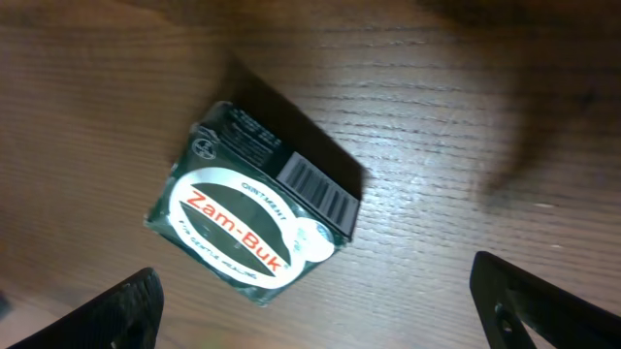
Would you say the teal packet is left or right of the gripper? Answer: left
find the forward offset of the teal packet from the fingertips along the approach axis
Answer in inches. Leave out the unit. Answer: 0.9
